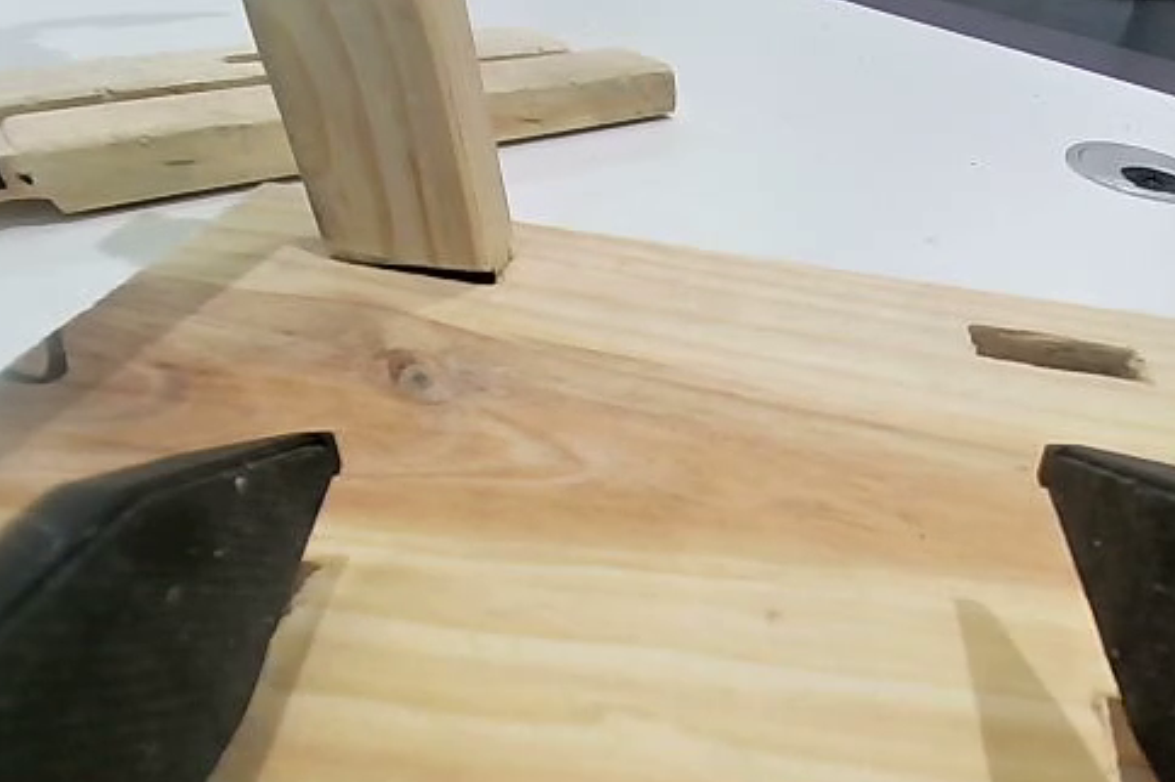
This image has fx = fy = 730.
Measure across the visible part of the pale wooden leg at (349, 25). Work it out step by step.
Real size ~ 4.1 cm
Opposite edges: (261, 46), (462, 0)
Size in the image = sqrt((462 - 261)**2 + (46 - 0)**2) = 206 px
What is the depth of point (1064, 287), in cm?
22.8
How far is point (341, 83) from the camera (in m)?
0.148
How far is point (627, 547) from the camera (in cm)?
11.3
